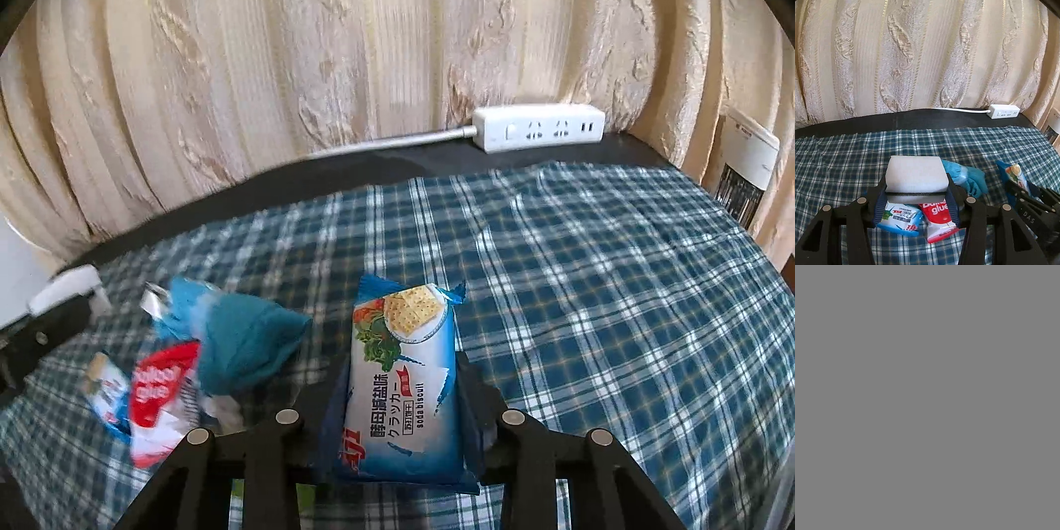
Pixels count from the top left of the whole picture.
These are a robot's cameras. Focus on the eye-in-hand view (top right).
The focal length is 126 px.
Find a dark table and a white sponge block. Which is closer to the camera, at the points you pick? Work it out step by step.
Dark table: at (916, 120), depth ≈ 34.3 cm
White sponge block: at (915, 175), depth ≈ 10.2 cm
Depths: 10.2 < 34.3
Closer: white sponge block
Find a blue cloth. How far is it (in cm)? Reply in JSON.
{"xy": [969, 179], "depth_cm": 17.3}
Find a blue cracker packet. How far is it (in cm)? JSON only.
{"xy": [899, 221], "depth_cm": 14.2}
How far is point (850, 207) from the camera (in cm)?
6.4
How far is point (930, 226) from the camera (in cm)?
14.3
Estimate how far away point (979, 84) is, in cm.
33.2
